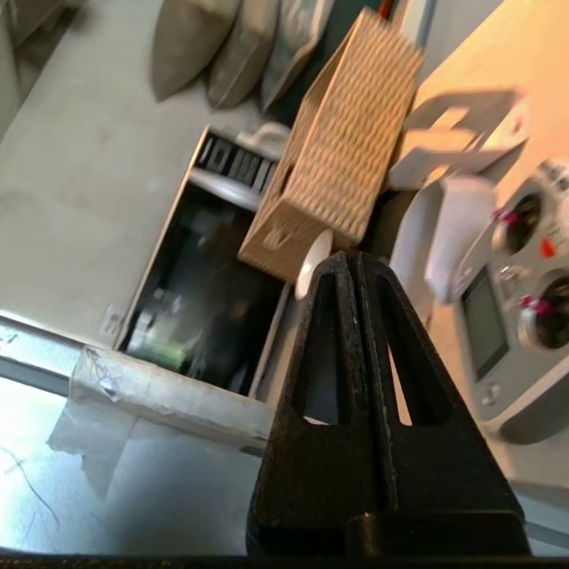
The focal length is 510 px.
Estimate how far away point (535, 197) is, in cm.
36.3
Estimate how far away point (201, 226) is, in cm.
99.2
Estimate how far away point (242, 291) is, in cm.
100.3
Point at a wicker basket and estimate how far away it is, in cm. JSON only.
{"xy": [323, 190], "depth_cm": 75.0}
